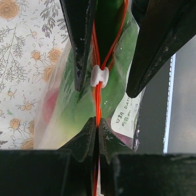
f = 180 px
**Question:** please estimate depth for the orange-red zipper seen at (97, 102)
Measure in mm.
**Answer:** 130 mm

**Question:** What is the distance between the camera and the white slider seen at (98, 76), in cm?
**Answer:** 12.2 cm

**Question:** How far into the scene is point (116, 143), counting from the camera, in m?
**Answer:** 0.091 m

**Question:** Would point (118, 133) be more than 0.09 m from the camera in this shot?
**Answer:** yes

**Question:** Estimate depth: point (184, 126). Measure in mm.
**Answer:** 365 mm

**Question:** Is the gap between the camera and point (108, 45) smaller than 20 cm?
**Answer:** yes

